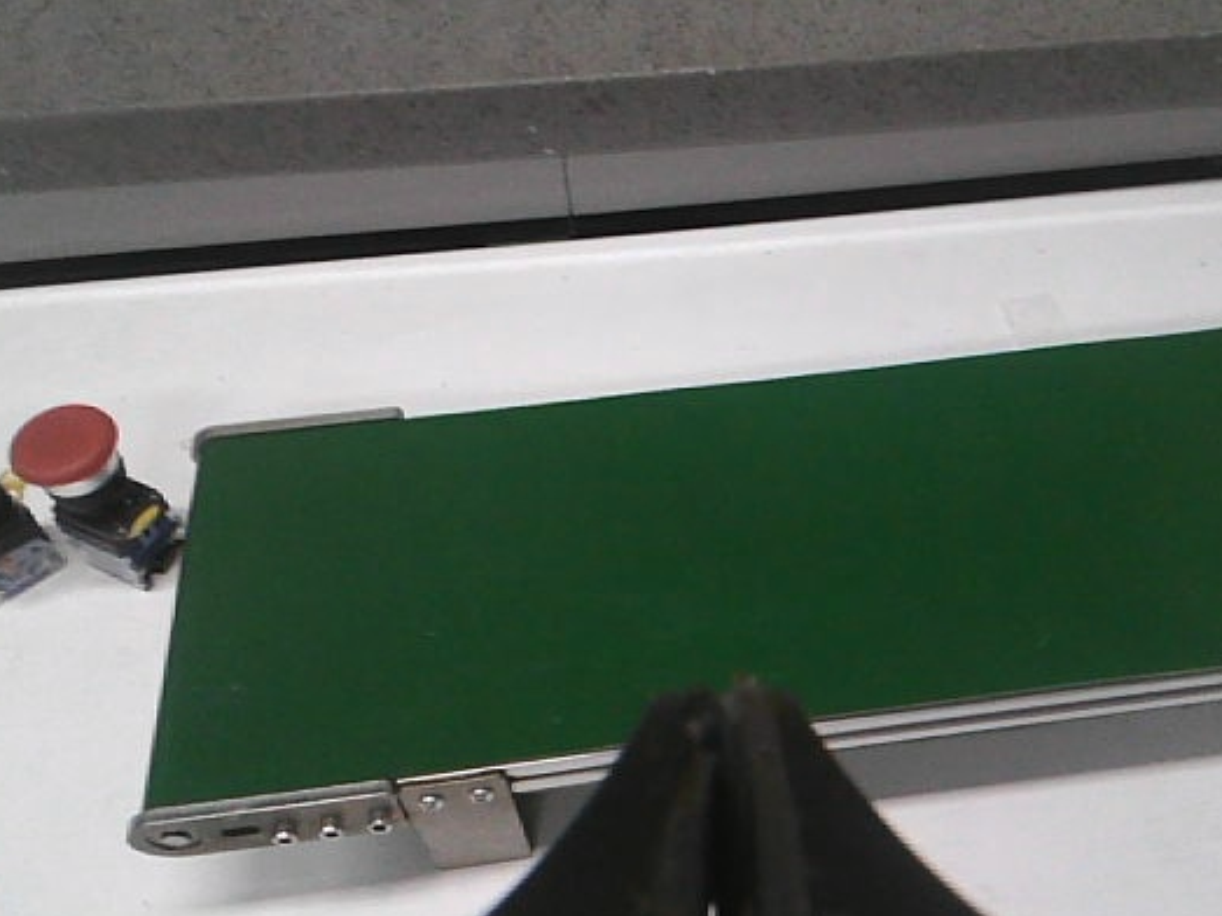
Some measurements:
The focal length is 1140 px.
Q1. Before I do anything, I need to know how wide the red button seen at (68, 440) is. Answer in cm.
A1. Maybe 3.7 cm.

